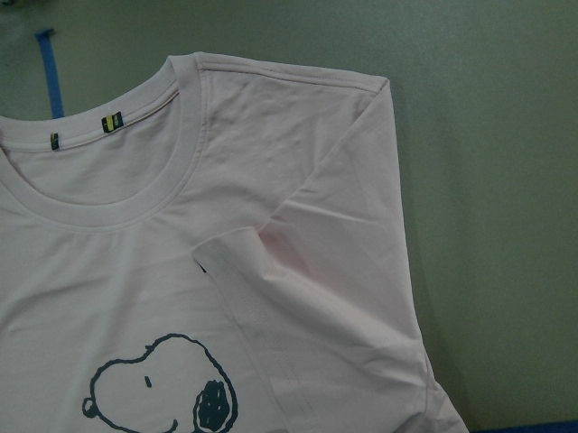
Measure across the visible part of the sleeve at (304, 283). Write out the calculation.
True size ~ 13.0 cm
Endpoints: (223, 302), (407, 260)
Apparent size = sqrt((407 - 223)**2 + (302 - 260)**2) = 189 px
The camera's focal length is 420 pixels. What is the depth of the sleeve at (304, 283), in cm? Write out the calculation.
Distance = focal length * true size / apparent size = 420 * 13.0 / 189 = 28.9 cm
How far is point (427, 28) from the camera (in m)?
0.27
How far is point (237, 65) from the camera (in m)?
0.29
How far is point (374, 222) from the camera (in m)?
0.28
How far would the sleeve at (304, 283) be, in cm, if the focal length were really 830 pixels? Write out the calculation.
Distance = focal length * true size / apparent size = 830 * 13.0 / 189 = 57.1 cm
